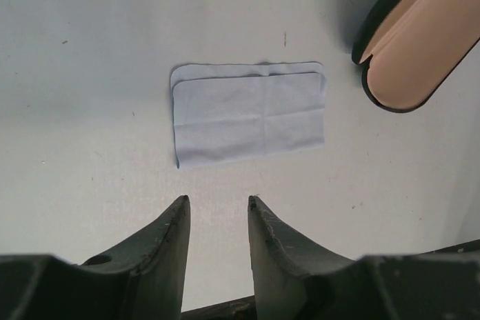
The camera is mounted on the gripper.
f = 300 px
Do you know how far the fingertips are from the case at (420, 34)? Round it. approx. 0.23 metres
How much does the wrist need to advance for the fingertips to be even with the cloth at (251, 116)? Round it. approx. 0.10 metres
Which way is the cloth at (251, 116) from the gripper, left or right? right
